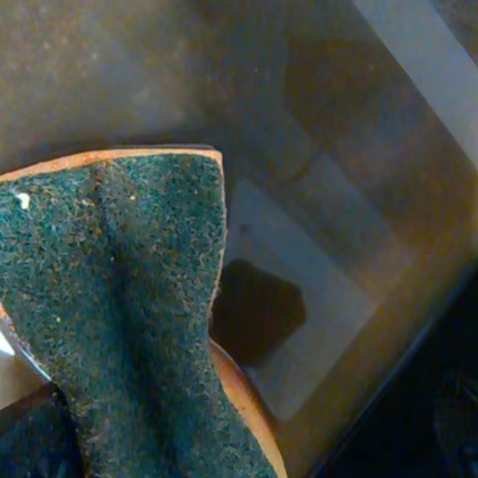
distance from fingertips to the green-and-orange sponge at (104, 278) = 42mm
